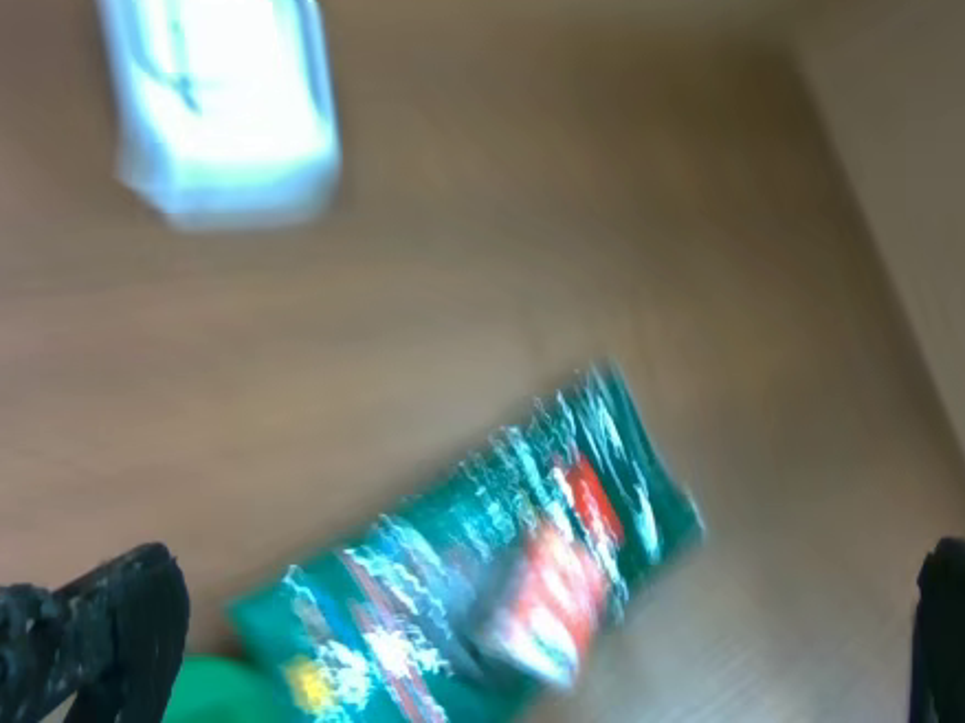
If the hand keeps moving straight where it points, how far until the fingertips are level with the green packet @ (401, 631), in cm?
19.1 cm ahead.

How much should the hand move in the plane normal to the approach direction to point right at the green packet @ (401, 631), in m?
It's 0.081 m to the left and 0.231 m down in the gripper's frame.

